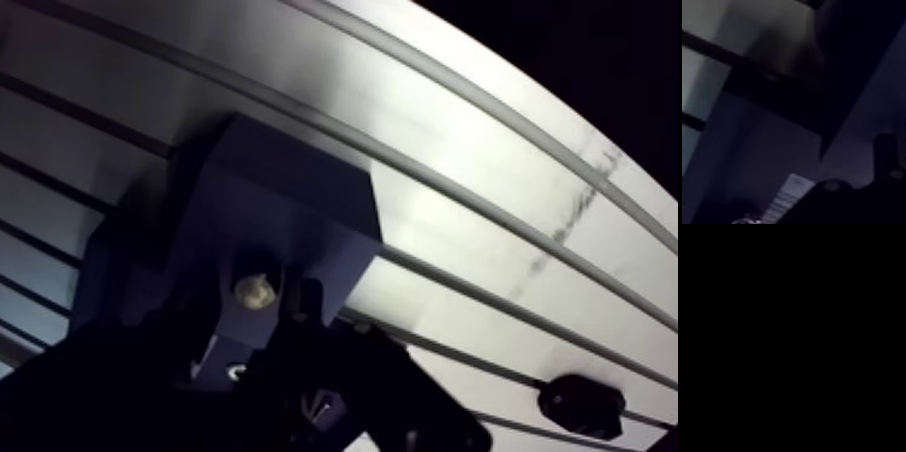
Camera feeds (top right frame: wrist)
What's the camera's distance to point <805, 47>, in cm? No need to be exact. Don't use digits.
Twenty-five centimetres

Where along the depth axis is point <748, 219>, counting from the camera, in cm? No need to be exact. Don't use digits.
Thirty centimetres

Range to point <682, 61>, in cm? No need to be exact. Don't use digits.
Twenty-six centimetres

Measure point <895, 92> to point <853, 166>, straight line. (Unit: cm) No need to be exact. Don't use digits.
Four centimetres

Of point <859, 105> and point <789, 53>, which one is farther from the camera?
Point <789, 53>

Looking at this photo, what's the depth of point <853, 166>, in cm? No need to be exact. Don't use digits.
Nineteen centimetres

